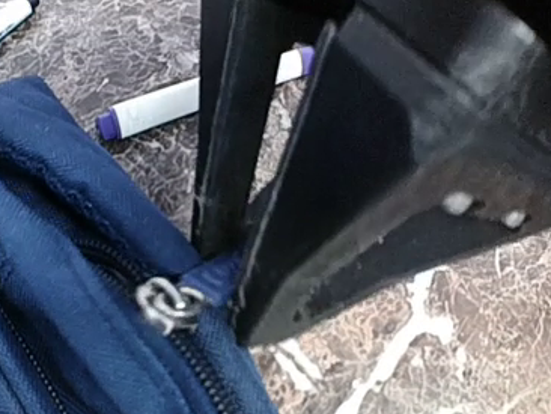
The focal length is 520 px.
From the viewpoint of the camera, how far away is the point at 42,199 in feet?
0.38

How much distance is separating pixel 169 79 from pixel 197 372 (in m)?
0.15

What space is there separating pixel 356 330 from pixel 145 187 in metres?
0.09

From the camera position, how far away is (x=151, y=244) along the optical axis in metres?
0.11

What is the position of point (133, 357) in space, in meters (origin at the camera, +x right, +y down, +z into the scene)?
(-0.026, 0.027, 0.089)

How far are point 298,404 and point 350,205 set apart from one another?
107 millimetres

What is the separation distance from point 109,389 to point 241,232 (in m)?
0.04

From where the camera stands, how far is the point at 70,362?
3.65 inches

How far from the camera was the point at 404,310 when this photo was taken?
0.18 metres

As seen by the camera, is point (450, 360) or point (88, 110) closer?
point (450, 360)

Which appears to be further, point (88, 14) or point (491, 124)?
point (88, 14)

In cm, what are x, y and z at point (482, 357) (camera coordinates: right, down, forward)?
(7.8, 5.4, 17.6)

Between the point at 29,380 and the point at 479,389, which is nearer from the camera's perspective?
the point at 29,380

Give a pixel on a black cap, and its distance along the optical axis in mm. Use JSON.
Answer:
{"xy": [33, 0], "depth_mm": 218}

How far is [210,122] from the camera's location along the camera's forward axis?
99 mm

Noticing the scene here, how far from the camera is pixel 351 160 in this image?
6.3 cm

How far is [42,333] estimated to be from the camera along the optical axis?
0.09m

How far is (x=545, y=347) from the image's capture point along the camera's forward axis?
0.607 feet

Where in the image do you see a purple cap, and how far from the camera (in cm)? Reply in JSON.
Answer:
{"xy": [109, 125], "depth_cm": 18.4}
